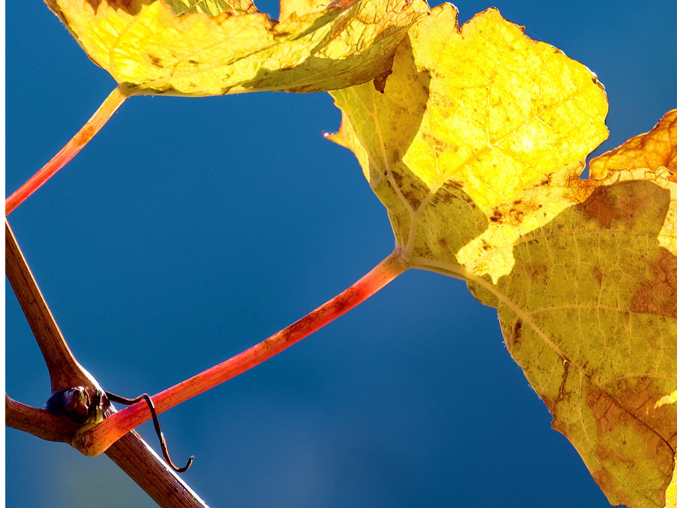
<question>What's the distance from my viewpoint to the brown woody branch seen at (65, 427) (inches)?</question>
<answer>Its depth is about 6.6 inches.</answer>
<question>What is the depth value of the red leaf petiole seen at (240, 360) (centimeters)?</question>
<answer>The depth is 17.2 centimeters.</answer>
